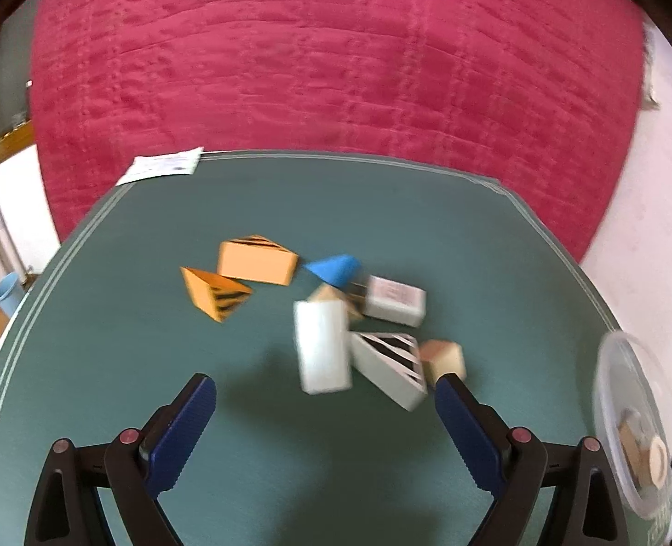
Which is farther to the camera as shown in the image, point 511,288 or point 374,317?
point 511,288

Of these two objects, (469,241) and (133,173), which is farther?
(133,173)

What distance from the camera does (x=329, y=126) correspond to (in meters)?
0.495

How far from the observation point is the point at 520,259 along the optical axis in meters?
0.329

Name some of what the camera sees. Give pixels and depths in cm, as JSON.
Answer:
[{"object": "green table", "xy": [279, 455], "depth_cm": 13.7}, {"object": "white block", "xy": [323, 345], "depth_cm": 17.4}, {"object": "striped wedge", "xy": [390, 363], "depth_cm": 16.2}]

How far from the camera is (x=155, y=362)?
167 mm

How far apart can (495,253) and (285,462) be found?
33.1 cm

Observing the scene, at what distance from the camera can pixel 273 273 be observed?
9.14 inches

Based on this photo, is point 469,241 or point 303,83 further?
point 303,83

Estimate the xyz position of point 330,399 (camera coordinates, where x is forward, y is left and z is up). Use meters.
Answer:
(0.169, 0.003, -0.081)

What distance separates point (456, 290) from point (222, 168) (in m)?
0.395

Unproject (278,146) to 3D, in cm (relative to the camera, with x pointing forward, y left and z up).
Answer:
(50.9, 11.0, 24.9)

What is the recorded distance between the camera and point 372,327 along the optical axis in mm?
218

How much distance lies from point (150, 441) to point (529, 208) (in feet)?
2.109

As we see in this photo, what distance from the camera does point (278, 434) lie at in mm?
147

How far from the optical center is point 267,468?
0.424 ft

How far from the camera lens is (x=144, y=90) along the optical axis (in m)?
0.389

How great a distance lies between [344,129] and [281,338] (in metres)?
0.448
